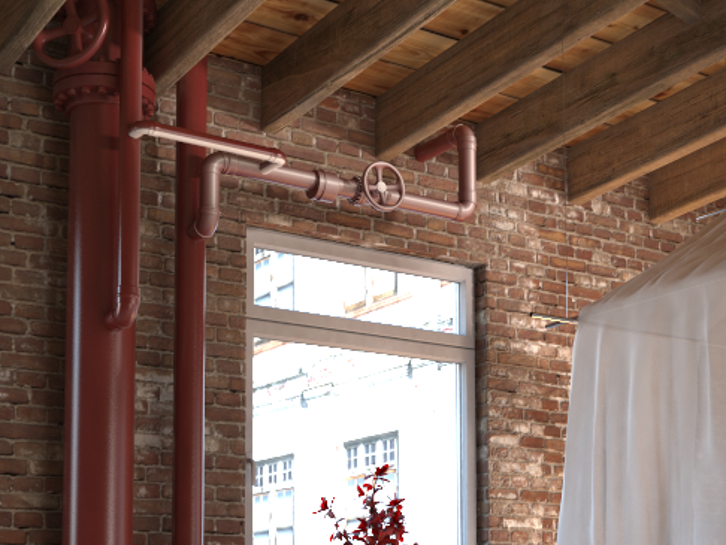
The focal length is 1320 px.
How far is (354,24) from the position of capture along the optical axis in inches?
210

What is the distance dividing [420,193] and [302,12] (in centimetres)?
114

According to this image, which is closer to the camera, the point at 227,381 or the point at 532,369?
the point at 227,381

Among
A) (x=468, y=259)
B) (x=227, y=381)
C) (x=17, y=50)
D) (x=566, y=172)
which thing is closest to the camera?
(x=17, y=50)

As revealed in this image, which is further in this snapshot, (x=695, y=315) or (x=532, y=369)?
(x=532, y=369)

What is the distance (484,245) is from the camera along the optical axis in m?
6.47

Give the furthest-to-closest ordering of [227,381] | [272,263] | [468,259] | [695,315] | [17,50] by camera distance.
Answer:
[468,259] → [272,263] → [227,381] → [17,50] → [695,315]

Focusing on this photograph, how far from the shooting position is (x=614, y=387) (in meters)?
4.63

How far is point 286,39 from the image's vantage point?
5.74 m

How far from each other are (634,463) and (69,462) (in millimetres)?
2059

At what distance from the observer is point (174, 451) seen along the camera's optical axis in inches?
202

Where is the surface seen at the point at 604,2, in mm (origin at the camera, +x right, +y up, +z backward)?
(881, 975, -5011)

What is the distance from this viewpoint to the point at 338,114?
6163 millimetres

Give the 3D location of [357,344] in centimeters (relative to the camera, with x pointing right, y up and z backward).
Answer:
(-2, -33, -603)

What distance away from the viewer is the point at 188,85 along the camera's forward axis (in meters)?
5.50

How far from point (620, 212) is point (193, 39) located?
2768 mm

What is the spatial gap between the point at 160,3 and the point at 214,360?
1.41m

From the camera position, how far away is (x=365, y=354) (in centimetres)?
607

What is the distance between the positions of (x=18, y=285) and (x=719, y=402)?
2663 mm

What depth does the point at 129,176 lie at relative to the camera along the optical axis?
4.99 meters

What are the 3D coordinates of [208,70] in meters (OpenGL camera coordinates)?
(-0.65, 0.83, -5.84)

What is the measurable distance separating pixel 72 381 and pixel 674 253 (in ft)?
7.71

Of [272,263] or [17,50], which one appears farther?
[272,263]
